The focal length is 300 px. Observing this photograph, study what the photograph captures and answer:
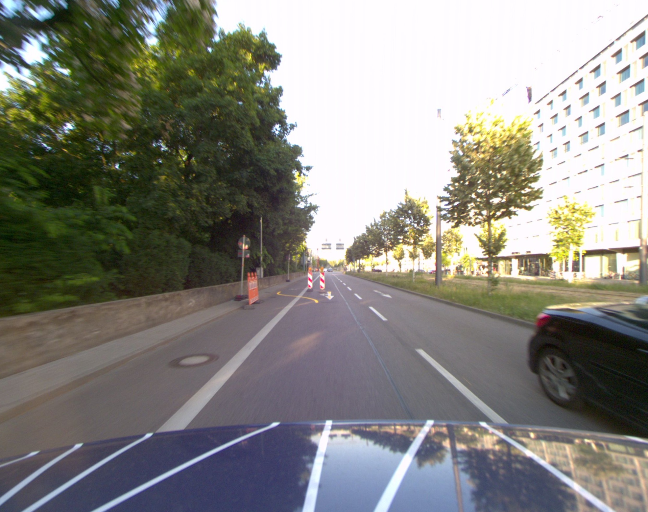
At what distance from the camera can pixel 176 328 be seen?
26.5 feet

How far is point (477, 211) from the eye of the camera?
422 inches

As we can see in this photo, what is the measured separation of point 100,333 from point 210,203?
321 inches

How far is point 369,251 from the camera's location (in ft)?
137

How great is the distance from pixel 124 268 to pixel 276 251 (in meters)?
17.6

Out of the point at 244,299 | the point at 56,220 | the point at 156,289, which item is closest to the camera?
the point at 56,220

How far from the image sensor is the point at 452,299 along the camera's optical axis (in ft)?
36.6

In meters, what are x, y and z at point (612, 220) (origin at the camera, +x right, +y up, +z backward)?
(38.42, 4.62, -39.39)

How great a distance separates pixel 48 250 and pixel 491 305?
12.1m

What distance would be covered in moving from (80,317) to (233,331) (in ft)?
11.1

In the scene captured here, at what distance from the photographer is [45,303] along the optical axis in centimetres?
560

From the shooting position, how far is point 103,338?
19.1ft

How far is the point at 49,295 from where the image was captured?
5.69 metres

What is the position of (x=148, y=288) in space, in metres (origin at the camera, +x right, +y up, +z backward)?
(-5.82, -1.08, -9.98)

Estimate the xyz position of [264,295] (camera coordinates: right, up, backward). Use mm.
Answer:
(-3553, -2351, -17731)

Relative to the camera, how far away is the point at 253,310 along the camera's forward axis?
37.3 feet

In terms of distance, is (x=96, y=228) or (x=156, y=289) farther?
(x=156, y=289)

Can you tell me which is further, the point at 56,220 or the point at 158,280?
the point at 158,280

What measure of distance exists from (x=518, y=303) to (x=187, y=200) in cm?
1267

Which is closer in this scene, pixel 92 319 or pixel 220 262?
pixel 92 319

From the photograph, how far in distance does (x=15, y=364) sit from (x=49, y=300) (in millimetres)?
1847

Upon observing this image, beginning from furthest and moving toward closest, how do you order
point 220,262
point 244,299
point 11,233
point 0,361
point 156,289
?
point 220,262 → point 244,299 → point 156,289 → point 11,233 → point 0,361

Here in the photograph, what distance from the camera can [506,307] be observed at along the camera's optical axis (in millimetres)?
9362
